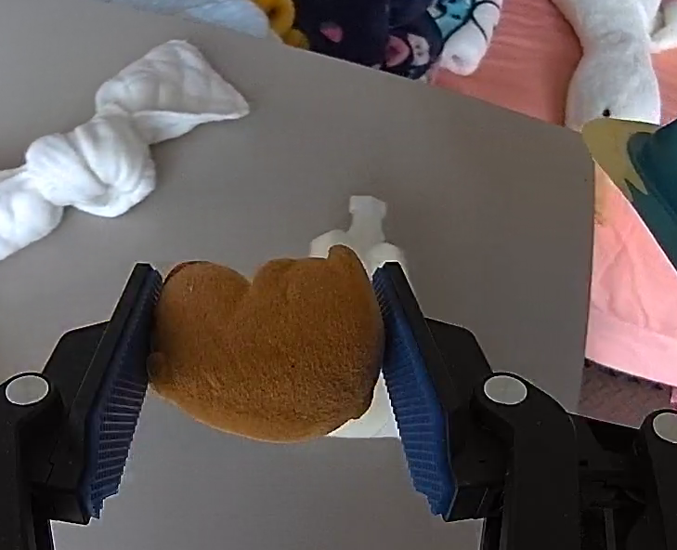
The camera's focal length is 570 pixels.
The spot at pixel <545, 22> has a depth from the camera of 33.6 inches.
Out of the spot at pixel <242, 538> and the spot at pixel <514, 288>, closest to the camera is the spot at pixel <242, 538>.
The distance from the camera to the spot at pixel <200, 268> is 4.2 inches.
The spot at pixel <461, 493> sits 2.9 inches from the camera.
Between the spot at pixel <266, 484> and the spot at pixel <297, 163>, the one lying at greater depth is the spot at pixel <297, 163>.
